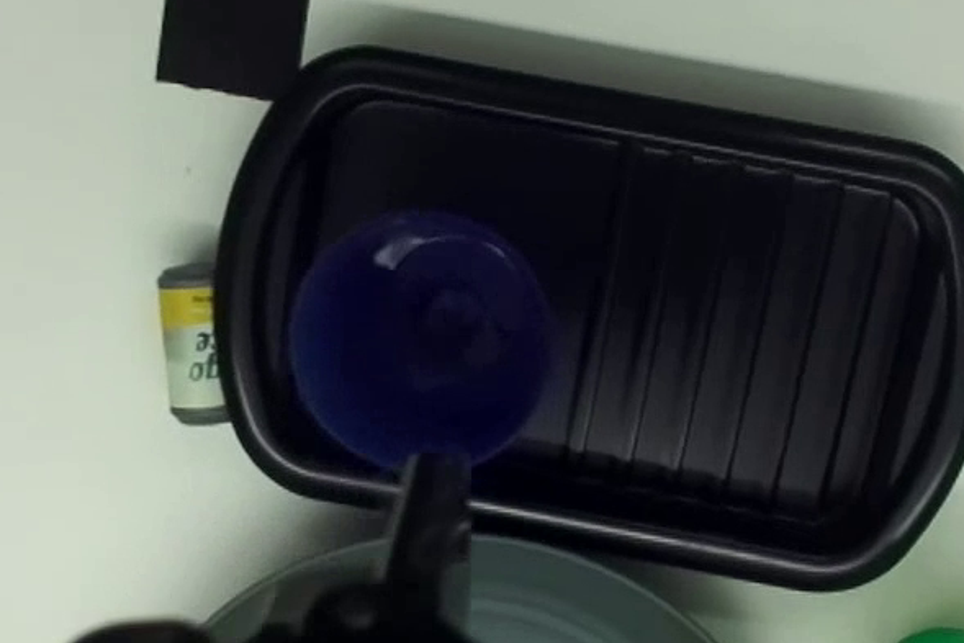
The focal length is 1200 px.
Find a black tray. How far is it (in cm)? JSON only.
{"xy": [756, 251], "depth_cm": 41.5}
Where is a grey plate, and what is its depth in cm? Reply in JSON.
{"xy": [560, 611], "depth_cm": 43.9}
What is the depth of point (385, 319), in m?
0.372
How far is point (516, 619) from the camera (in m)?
0.442
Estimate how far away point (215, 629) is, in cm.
44.1
